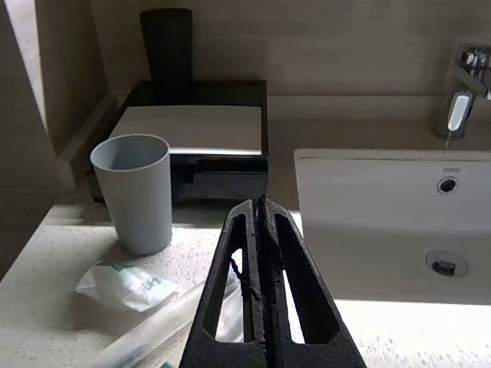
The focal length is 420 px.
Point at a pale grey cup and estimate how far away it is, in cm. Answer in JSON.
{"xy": [130, 157], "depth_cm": 44.0}
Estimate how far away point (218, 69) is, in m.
0.683
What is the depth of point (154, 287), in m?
0.385
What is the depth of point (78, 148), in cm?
55.6
